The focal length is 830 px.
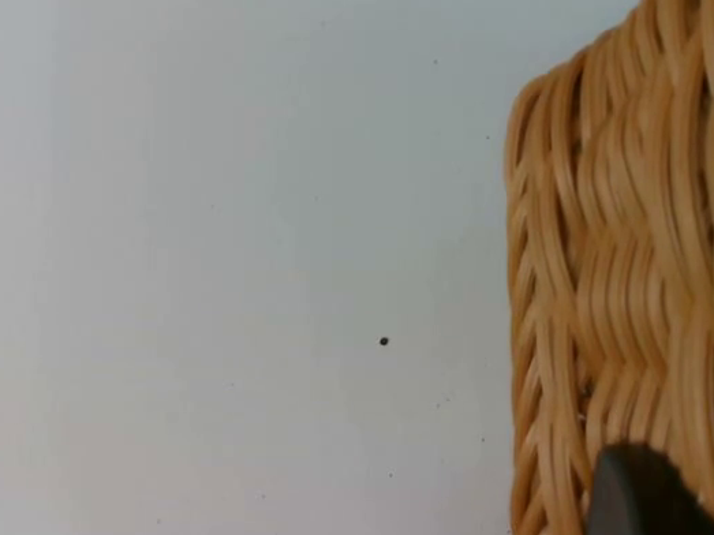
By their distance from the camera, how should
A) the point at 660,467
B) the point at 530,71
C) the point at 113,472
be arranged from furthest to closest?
the point at 530,71 → the point at 113,472 → the point at 660,467

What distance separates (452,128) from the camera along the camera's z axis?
234mm

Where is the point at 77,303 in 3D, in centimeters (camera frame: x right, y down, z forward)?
(-6.6, 0.9, 20.1)

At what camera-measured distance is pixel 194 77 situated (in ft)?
0.709

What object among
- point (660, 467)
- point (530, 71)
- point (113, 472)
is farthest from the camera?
point (530, 71)

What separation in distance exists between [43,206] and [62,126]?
0.066 ft

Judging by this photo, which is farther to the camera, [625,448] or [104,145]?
[104,145]

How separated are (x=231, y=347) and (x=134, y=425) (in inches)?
1.14

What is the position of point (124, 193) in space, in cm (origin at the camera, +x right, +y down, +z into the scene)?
(-5.7, -1.8, 20.7)

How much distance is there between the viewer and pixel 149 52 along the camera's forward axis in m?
0.214

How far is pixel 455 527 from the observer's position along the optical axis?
0.220 m

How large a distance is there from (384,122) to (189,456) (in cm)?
10.1

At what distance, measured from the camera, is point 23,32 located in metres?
0.205

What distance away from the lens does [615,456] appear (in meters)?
0.111

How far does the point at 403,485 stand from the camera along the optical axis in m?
0.218

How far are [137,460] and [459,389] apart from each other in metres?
0.084

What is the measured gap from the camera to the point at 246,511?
8.11 inches

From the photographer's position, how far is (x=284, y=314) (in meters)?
0.215

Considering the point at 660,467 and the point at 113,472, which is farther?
the point at 113,472

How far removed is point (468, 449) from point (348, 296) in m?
0.052

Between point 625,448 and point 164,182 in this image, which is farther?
point 164,182

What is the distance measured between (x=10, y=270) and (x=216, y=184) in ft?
0.171

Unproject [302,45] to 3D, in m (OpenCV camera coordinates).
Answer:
(-0.015, -0.060, 0.226)
